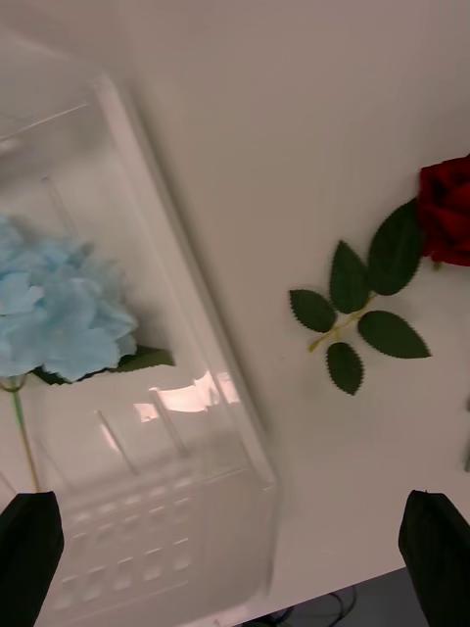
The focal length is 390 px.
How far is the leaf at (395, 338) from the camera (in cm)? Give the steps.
Actual size: about 5.6 cm
Endpoints: (363, 316), (424, 357)
Size in pixels = sqrt((424 - 363)^2 + (357 - 316)^2) = 73 px
Depth = focal length * actual size / size in pixels = 390 * 5.6 / 73 = 29.9 cm
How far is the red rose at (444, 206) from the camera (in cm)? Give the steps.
Actual size: about 7.1 cm
Endpoints: (444, 162), (444, 261)
Size in pixels = 261 - 162 = 99 px
Depth = focal length * actual size / size in pixels = 390 * 7.1 / 99 = 28.0 cm
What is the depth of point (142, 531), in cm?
33.1
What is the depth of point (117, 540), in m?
0.332
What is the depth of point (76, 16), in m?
0.236
